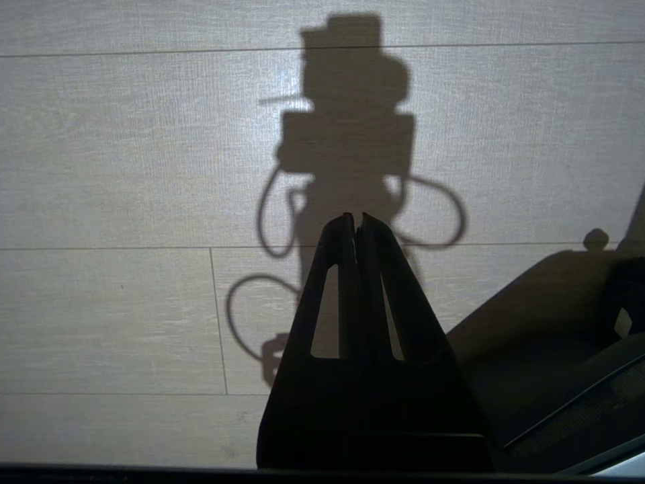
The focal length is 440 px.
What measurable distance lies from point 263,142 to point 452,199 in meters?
0.202

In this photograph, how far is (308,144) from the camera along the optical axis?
17.18 inches

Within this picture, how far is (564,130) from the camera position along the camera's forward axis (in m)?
0.430

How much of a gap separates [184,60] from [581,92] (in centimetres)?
37.8

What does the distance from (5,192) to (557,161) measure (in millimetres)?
573

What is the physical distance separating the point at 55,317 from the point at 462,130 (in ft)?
1.635

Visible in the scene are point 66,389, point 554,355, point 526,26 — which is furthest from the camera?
point 66,389

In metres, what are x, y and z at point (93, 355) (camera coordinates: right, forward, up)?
(-0.278, 0.523, -0.138)

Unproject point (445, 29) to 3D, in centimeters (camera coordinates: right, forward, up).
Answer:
(11.2, 40.2, 19.4)

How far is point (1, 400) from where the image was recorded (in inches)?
21.69

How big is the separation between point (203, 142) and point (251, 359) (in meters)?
0.255

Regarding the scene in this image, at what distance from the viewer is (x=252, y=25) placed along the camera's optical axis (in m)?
0.401

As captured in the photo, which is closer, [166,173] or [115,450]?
[166,173]

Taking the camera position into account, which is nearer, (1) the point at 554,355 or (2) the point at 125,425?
(1) the point at 554,355

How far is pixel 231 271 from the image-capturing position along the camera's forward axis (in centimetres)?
48.1

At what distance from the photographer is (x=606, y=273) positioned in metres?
0.479

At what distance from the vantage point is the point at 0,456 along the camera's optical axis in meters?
0.587

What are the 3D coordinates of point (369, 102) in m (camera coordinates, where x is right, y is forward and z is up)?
(0.045, 0.423, 0.134)

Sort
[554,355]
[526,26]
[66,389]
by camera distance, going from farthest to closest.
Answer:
[66,389], [554,355], [526,26]

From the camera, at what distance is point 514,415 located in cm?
34.1

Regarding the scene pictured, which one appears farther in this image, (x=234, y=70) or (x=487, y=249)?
(x=487, y=249)

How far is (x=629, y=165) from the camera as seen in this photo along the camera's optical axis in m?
0.441

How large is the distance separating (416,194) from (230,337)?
26.6 centimetres
